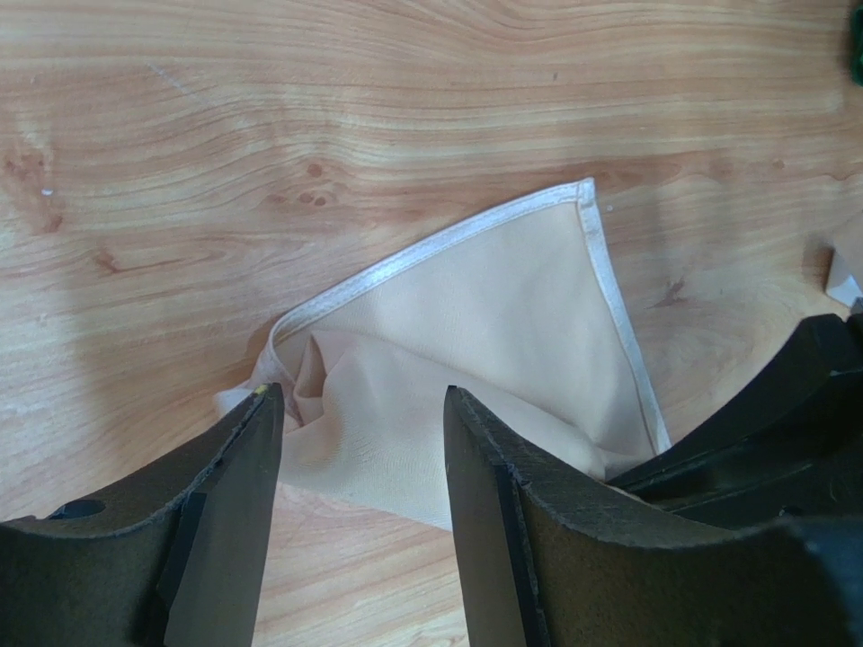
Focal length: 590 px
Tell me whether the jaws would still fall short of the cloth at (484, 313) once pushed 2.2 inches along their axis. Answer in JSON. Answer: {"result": true}
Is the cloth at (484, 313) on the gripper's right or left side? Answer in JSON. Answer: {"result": "right"}
